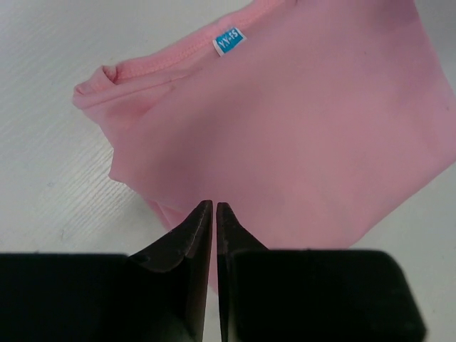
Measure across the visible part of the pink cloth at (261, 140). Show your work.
True size ≈ 25.4 cm
Endpoints: (140, 193), (438, 64)
Size in the image = √((438 − 140)² + (193 − 64)²) = 325 px
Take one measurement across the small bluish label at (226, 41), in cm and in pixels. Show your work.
True size ≈ 2.4 cm
Endpoints: (216, 48), (242, 32)
Size in the image = √((242 − 216)² + (48 − 32)²) = 31 px
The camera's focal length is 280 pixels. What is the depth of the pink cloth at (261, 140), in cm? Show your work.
Depth = focal length × true size / size in the image = 280 × 25.4 / 325 = 21.9 cm
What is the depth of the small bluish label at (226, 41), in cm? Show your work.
Depth = focal length × true size / size in the image = 280 × 2.4 / 31 = 21.7 cm
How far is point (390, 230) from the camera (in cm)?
26.7
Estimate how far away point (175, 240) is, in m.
0.09
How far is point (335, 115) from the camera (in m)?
0.21
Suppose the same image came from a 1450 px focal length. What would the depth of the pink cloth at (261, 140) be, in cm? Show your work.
Depth = focal length × true size / size in the image = 1450 × 25.4 / 325 = 113.3 cm
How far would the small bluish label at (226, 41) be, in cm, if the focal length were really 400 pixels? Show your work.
Depth = focal length × true size / size in the image = 400 × 2.4 / 31 = 31.0 cm
